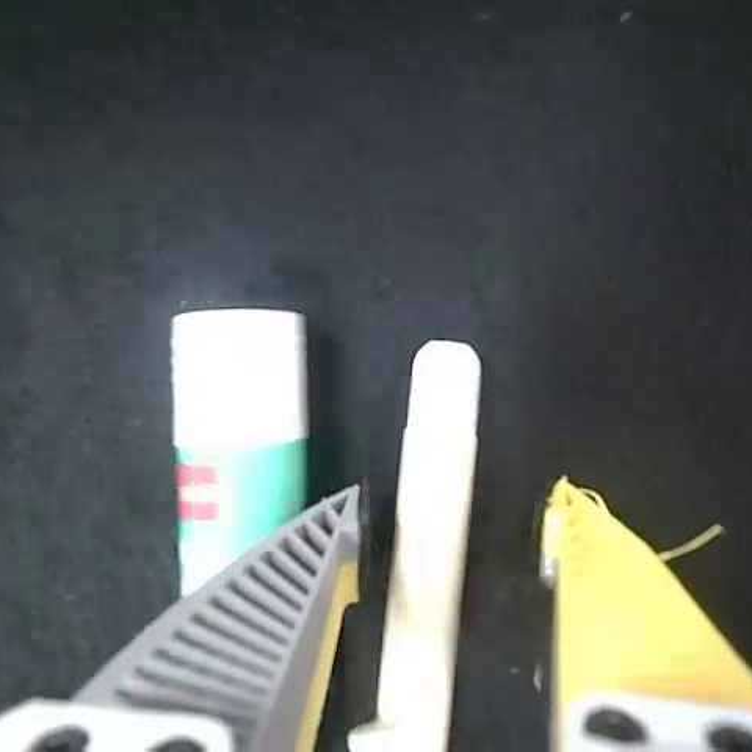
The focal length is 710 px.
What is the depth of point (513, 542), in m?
0.126
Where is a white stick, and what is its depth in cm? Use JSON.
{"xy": [433, 517], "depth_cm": 12.2}
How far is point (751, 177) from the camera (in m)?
0.121
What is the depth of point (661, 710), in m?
0.072
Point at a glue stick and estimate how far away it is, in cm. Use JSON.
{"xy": [238, 439], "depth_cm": 11.3}
